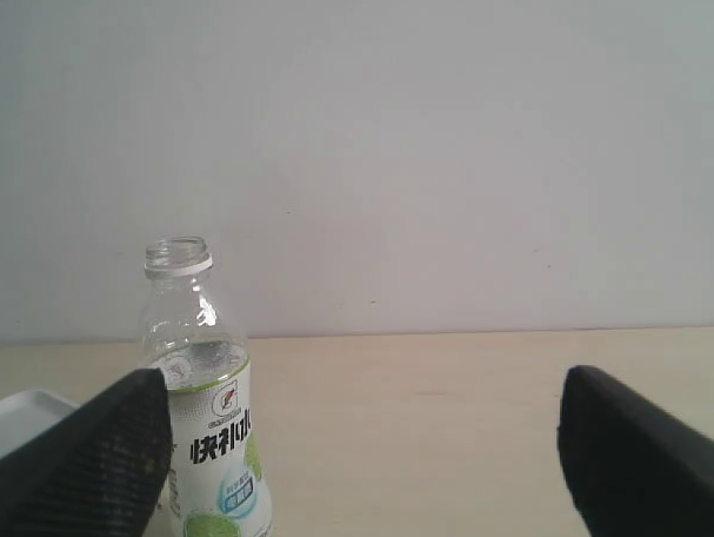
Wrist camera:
Q: What distance is the point at 439,439 from the camera at?
A: Approx. 21.6 inches.
Q: Which is at less depth: the bottle at 207,424 or the point at 435,42?
A: The bottle at 207,424.
Q: Can you tell me whether the point at 142,439 or the point at 495,136 is closer to the camera?
A: The point at 142,439.
Q: how far between the bottle at 207,424 and the point at 142,439
A: Approx. 11.1 inches.
